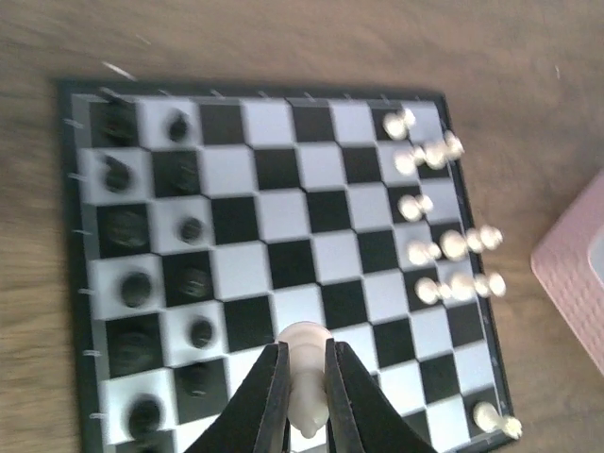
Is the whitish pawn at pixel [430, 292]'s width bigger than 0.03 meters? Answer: No.
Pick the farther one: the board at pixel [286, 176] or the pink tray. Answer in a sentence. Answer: Of the board at pixel [286, 176] and the pink tray, the one with the larger depth is the pink tray.
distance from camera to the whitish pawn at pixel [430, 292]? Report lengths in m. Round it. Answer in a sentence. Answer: The whitish pawn at pixel [430, 292] lies at roughly 0.26 meters from the camera.
